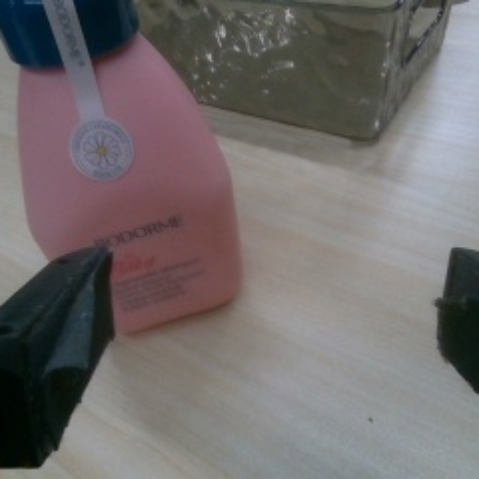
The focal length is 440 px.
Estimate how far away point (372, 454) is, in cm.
14.4
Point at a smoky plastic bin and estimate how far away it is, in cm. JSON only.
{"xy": [310, 64], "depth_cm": 23.6}
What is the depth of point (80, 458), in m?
0.154
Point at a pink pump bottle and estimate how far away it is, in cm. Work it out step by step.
Location: (124, 174)
Edge pixels: (23, 173), (213, 136)
Apparent size = √((213 − 23)² + (173 − 136)²) = 194 px
Real size ≈ 6.1 cm
Distance = focal length × real size / apparent size = 440 × 6.1 / 194 = 13.8 cm
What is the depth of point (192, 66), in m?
0.283
